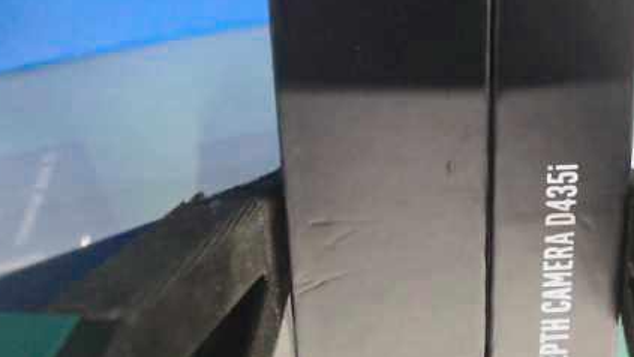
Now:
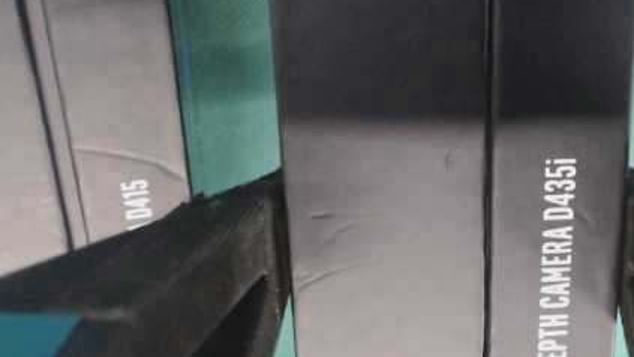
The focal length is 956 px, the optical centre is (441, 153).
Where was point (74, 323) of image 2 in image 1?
on the gripper
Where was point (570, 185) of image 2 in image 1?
moved
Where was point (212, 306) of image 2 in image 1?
on the gripper
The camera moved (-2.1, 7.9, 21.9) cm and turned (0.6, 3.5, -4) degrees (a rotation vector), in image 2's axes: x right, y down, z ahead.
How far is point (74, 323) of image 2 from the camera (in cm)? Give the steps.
In image 1: it moves with the camera, so can't triangulate
Estimated depth ≈ 8.9 cm
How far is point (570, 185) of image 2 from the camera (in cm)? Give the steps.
In image 1: it moved, so can't triangulate
Estimated depth ≈ 14.3 cm
